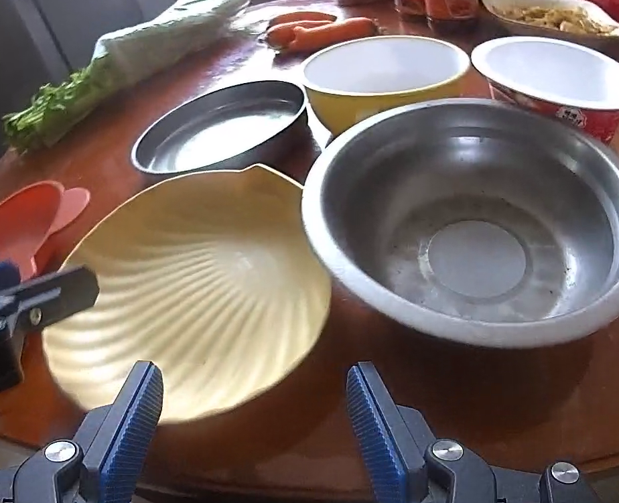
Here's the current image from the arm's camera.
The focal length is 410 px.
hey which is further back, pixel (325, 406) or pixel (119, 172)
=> pixel (119, 172)
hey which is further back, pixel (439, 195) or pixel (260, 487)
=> pixel (439, 195)
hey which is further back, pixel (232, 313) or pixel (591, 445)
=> pixel (232, 313)
